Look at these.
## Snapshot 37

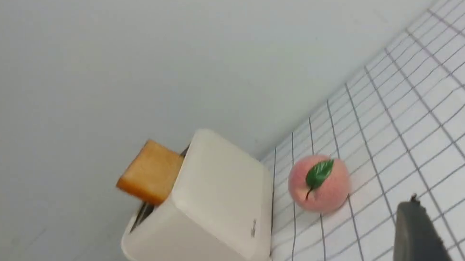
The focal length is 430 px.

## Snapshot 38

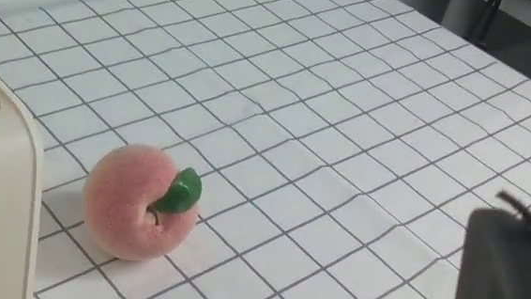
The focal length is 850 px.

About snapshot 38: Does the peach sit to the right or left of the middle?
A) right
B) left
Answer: B)
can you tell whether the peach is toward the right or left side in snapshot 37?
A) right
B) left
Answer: A)
